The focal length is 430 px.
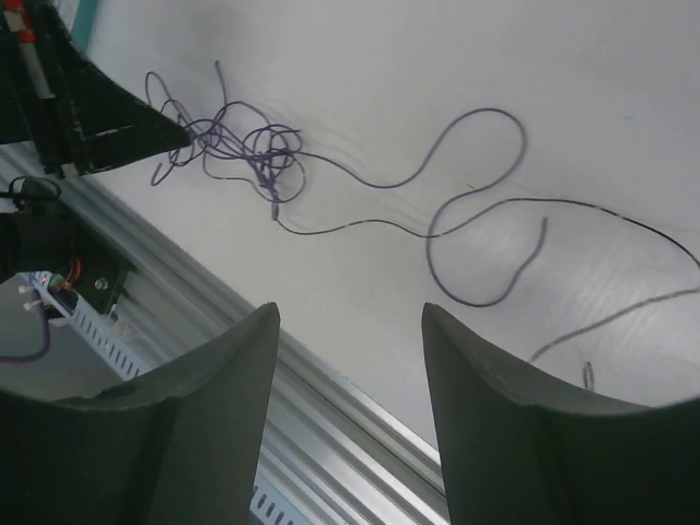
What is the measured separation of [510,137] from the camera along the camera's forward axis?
11.98 inches

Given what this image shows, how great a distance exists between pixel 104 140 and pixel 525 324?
31.2 cm

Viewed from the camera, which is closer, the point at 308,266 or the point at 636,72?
the point at 636,72

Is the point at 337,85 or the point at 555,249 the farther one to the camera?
the point at 337,85

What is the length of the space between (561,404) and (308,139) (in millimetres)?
330

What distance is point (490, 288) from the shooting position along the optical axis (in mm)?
312

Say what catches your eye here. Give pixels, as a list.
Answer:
- cables (257, 148)

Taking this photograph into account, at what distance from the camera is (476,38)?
0.31m

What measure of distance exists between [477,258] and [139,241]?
0.34 metres

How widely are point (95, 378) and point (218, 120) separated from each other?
324 mm

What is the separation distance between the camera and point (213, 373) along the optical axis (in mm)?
87

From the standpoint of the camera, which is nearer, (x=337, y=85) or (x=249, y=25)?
(x=337, y=85)

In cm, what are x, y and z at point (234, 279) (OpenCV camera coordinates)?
(-11.0, 1.6, 39.9)

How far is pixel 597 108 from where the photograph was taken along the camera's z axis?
0.28 meters

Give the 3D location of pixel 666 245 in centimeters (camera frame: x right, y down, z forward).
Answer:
(19.8, -1.0, 27.2)

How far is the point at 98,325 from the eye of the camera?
1.559 ft

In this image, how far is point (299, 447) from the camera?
1.229 feet

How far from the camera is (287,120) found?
14.61 inches
